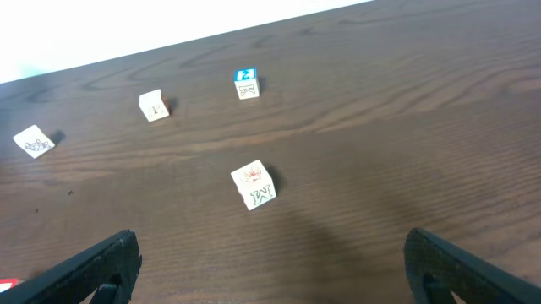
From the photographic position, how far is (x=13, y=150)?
0.40 m

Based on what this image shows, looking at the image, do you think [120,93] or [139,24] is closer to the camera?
[120,93]

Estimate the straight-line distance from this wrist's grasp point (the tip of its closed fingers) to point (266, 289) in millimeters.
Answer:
138

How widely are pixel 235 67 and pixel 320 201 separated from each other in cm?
29.2

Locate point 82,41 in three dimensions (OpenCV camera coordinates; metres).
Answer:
(-0.382, -0.225, 0.558)

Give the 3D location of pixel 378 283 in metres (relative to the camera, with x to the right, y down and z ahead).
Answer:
(0.081, 0.098, 0.201)

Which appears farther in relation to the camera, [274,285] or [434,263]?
[274,285]

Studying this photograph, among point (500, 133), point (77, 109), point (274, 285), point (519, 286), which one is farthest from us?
point (77, 109)

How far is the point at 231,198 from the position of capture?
0.905 feet

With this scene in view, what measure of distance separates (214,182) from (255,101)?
141 mm

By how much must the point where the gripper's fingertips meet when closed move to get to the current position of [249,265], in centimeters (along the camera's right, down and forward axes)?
(-1.5, 6.0, 13.1)

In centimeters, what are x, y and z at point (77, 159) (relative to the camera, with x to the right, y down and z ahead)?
(-25.2, 1.1, 36.0)

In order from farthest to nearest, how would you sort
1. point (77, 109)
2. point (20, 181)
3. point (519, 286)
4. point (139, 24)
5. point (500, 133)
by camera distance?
point (139, 24)
point (77, 109)
point (20, 181)
point (500, 133)
point (519, 286)

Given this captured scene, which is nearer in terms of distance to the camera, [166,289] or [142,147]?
[166,289]

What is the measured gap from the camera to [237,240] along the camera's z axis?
0.799 ft

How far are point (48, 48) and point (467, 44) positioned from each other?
2.499 ft

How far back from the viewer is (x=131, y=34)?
0.56 m

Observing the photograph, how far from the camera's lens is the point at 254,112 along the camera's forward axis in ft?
1.19

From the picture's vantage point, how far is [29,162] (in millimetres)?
371

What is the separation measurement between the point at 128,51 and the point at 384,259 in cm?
61.3

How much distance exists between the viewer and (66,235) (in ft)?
0.91

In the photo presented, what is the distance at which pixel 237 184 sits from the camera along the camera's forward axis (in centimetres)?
25.3

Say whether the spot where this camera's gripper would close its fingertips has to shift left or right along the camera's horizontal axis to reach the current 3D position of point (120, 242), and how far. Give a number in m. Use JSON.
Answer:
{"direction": "left", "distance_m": 0.048}

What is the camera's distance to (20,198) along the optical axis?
326 mm

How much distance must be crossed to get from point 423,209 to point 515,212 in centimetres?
6.8

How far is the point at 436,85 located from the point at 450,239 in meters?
0.21

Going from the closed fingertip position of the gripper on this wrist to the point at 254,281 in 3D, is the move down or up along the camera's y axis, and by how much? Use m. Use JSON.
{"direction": "down", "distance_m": 0.069}
